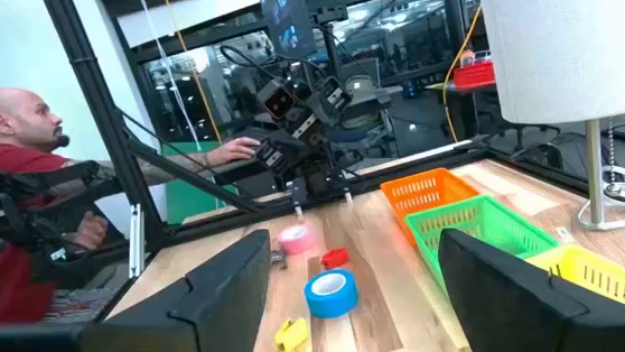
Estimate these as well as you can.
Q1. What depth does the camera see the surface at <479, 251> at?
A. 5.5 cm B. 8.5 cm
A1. B

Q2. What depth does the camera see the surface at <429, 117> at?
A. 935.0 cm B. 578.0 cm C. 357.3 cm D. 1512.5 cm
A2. C

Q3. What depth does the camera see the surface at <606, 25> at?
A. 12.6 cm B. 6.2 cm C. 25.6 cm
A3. C

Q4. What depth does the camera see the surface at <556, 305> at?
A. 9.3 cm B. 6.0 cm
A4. B

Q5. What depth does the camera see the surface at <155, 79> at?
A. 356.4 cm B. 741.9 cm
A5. A

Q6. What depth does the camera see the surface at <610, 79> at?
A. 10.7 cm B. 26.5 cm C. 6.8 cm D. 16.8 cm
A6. B

